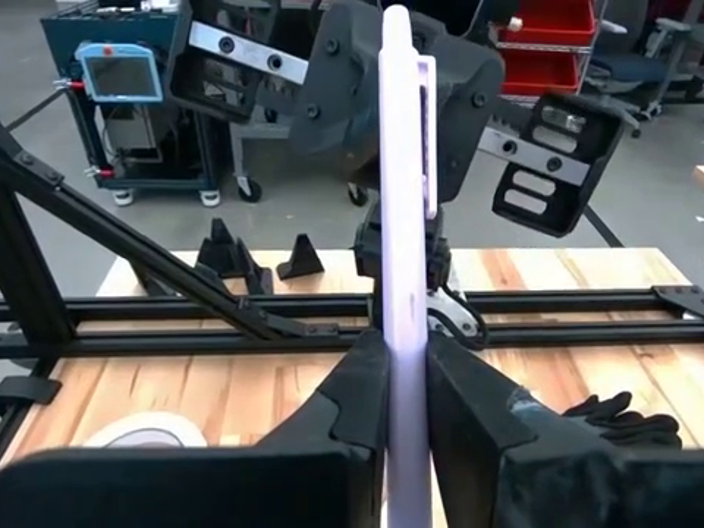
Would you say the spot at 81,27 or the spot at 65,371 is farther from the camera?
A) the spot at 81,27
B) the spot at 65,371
A)
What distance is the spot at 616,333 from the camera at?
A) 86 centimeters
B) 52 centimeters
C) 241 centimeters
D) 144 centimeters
B)
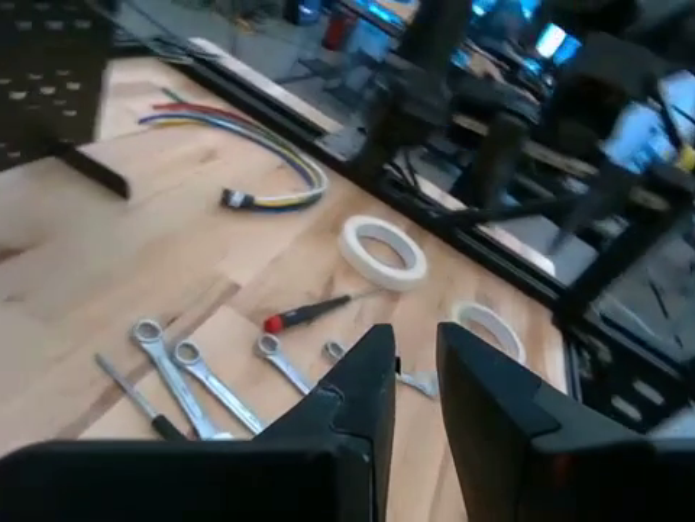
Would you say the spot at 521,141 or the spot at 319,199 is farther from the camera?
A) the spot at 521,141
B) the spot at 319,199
B)
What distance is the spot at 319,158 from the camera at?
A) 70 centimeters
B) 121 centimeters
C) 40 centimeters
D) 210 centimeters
A)
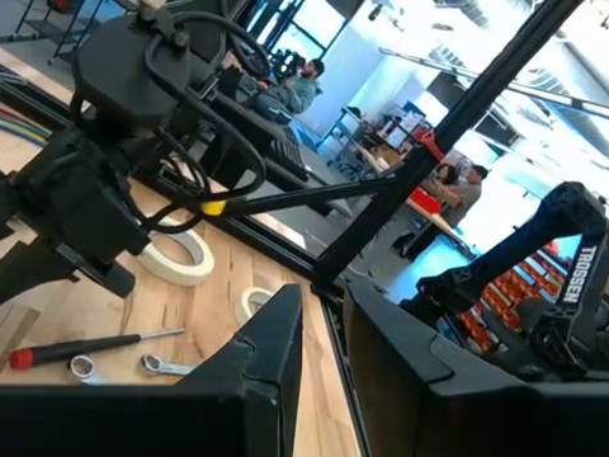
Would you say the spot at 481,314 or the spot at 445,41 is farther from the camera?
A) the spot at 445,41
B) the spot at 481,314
A)
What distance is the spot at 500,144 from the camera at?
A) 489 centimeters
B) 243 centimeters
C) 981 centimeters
A)
